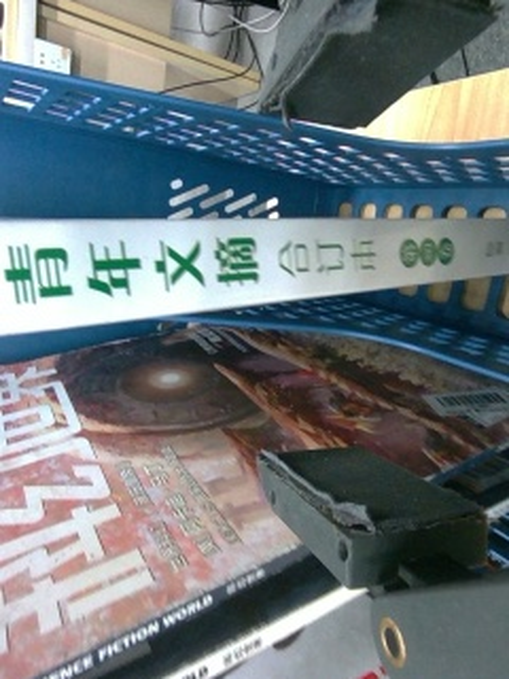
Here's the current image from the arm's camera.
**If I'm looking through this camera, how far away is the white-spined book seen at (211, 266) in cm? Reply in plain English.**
The depth of the white-spined book seen at (211, 266) is 8.5 centimetres.

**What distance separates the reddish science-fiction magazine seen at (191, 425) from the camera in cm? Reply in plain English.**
The photo places the reddish science-fiction magazine seen at (191, 425) at a depth of 20.0 centimetres.

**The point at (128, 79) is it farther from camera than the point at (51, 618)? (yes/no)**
Yes

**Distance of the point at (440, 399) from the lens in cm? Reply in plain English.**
The z-distance from the camera to the point at (440, 399) is 21.6 centimetres.

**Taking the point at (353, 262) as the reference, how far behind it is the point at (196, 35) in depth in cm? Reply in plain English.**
The point at (196, 35) sits deeper in the scene than the point at (353, 262), by 164.4 centimetres.

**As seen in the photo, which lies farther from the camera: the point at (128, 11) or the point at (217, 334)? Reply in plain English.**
Between the point at (217, 334) and the point at (128, 11), the one that lies farther from the camera is the point at (128, 11).

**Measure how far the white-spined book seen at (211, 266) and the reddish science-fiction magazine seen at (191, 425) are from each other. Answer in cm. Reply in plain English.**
Measured in 3D, the distance from the white-spined book seen at (211, 266) to the reddish science-fiction magazine seen at (191, 425) is 12.7 centimetres.

